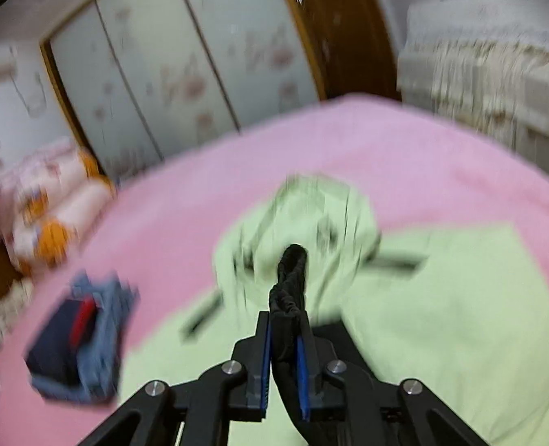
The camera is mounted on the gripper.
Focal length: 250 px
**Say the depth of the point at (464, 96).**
Roughly 88.4 cm

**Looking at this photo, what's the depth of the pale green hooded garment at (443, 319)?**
Roughly 20.0 cm

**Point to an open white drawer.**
No open white drawer in this image

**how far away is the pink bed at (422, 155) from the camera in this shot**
Roughly 50.2 cm

